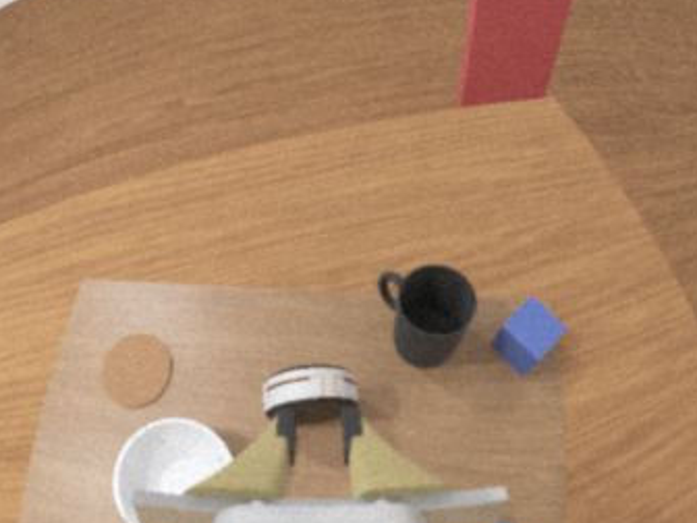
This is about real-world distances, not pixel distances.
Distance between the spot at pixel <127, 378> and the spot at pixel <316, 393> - 9.3 inches
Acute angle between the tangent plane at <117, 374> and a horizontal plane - 0°
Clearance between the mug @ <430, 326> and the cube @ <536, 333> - 1.4 inches
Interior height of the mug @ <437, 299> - 3.3 inches
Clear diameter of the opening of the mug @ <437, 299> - 2.7 inches
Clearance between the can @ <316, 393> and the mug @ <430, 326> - 2.2 inches
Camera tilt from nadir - 32°
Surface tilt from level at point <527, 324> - 0°
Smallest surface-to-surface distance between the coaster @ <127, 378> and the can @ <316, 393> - 4.8 inches
